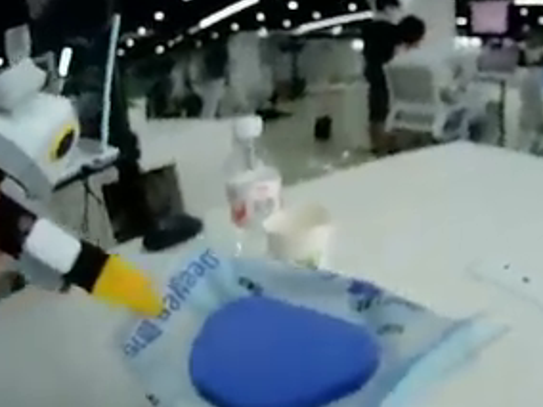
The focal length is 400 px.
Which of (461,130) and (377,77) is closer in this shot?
(461,130)

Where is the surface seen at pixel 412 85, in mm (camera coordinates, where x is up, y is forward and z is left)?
(864, 2657, -936)

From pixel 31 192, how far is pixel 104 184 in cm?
165.3

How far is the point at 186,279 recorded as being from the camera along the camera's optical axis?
242mm

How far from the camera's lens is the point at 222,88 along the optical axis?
525.3cm

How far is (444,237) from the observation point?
47.9 cm

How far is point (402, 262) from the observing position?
0.434 m

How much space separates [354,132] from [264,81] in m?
1.469

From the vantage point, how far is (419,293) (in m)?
0.368

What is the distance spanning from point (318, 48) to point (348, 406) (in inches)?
212.15

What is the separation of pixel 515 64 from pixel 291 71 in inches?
117.13

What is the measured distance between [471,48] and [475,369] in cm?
352.2

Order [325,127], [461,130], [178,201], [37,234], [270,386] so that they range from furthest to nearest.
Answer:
[325,127] > [461,130] > [178,201] > [37,234] > [270,386]

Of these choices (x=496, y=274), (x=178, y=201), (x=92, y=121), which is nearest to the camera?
(x=496, y=274)

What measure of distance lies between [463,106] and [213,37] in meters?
3.551

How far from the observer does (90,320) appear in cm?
43.2

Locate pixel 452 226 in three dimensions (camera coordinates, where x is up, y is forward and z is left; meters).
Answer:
(-0.026, 0.504, -0.240)

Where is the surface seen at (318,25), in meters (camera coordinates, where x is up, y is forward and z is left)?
(2.368, 5.004, -0.493)

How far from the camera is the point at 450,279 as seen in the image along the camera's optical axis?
0.382m

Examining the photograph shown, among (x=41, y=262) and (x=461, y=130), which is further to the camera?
(x=461, y=130)

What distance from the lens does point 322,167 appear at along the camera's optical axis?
13.142ft

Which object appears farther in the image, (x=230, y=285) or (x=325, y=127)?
(x=325, y=127)

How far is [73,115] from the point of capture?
0.256 metres
